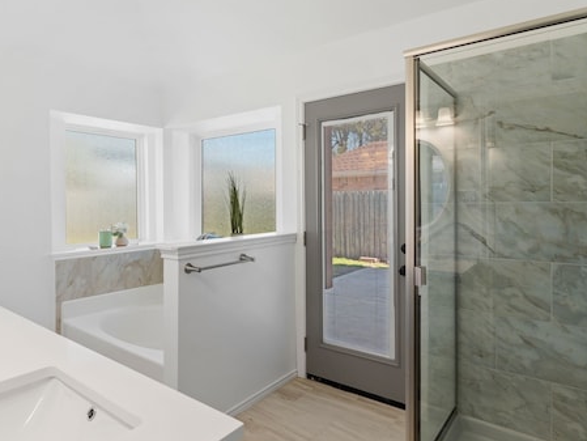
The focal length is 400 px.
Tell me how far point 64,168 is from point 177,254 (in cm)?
169

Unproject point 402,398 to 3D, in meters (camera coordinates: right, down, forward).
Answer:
(0.62, 1.03, 2.43)

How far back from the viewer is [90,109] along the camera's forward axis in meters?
2.94

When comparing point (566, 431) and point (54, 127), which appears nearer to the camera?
point (566, 431)

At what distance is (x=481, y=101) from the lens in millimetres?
1860

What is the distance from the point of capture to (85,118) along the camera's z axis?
296 centimetres

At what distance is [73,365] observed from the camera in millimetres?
985

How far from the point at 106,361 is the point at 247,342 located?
4.76ft

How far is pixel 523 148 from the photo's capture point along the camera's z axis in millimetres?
1855

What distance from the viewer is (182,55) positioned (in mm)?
3001

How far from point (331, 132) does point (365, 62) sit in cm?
47

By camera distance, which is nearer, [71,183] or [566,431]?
[566,431]

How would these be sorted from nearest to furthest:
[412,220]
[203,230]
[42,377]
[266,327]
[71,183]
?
[42,377], [412,220], [266,327], [71,183], [203,230]

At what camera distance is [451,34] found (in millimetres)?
2202

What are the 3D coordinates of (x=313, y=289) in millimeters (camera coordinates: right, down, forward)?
(122, 464, 2743)

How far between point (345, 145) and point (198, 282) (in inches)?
49.9

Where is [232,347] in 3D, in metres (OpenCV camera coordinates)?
(-0.36, 0.72, 2.30)

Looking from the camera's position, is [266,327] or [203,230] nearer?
[266,327]

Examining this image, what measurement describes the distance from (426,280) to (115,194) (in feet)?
8.99

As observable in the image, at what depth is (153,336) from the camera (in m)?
3.13

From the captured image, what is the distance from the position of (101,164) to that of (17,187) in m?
0.84

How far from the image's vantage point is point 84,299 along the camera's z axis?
291 cm

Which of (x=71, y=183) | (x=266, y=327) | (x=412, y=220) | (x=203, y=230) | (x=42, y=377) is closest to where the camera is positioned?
(x=42, y=377)
